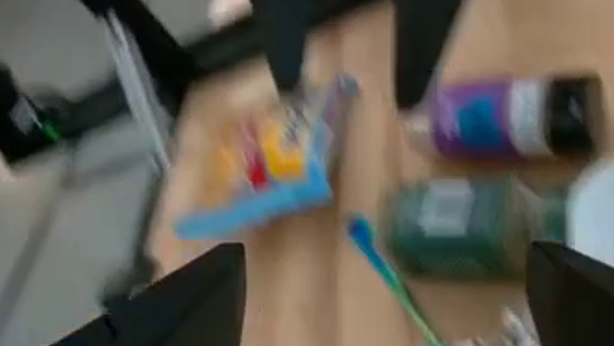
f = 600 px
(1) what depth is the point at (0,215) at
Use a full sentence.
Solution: The range from the camera to the point at (0,215) is 259.9 centimeters.
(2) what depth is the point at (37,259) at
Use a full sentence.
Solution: The range from the camera to the point at (37,259) is 222.4 centimeters.
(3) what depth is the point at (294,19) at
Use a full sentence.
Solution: The range from the camera to the point at (294,19) is 14.6 centimeters.
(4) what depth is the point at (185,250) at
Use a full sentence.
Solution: The range from the camera to the point at (185,250) is 47.5 centimeters.
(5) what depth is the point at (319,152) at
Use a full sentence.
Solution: The range from the camera to the point at (319,152) is 38.4 centimeters.
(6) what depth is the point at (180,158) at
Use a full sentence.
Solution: The range from the camera to the point at (180,158) is 56.5 centimeters.
